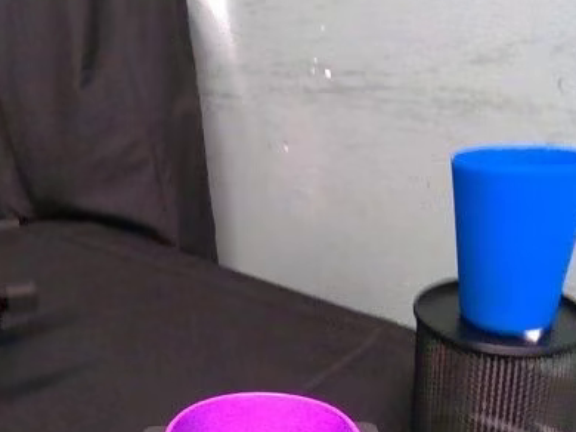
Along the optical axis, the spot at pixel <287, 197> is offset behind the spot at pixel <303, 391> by 54.4 centimetres.
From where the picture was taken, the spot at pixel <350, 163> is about 84.8 centimetres away.
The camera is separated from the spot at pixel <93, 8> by 78.0 centimetres.
